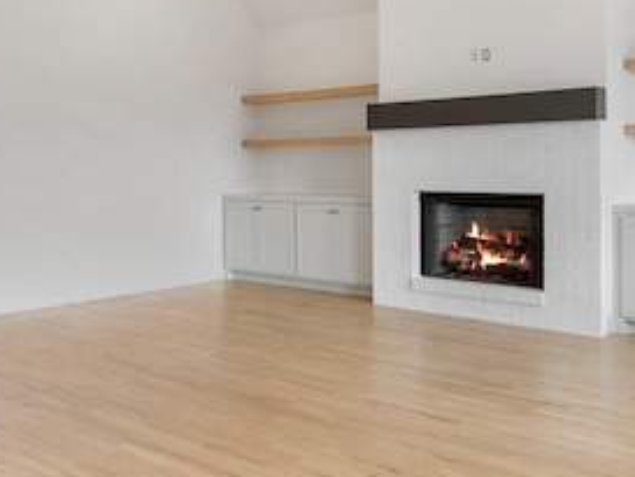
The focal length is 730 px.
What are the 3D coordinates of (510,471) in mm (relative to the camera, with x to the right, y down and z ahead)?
(741, 886, 2947)

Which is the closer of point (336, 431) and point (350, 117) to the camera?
point (336, 431)

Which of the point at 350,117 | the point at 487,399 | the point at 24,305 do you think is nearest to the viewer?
the point at 487,399

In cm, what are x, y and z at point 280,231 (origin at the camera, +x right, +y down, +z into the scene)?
(-37, -9, 725)

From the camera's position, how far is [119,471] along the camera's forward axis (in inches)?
117

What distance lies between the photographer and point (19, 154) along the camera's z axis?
19.5 feet

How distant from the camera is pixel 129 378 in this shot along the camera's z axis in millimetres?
4222

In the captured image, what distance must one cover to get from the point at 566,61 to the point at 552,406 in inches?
103

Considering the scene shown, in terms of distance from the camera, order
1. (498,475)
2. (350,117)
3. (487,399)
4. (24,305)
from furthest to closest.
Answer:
(350,117) → (24,305) → (487,399) → (498,475)

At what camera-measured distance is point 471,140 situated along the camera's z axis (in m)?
5.66

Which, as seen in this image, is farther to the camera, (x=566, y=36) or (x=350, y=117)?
(x=350, y=117)

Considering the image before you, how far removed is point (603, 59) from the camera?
505 centimetres

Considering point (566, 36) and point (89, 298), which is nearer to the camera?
point (566, 36)

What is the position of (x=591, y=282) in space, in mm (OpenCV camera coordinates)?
(1895, 290, 5178)

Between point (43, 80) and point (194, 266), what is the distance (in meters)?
2.38

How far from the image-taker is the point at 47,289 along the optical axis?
6.22 m

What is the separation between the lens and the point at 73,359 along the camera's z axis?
4.62m

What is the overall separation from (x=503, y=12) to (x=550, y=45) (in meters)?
0.45

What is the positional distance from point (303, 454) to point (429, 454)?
513 millimetres

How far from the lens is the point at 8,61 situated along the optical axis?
5.80m

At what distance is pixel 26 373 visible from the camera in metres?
4.31

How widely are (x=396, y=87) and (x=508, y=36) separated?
1041 mm

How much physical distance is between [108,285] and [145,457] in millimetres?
3782
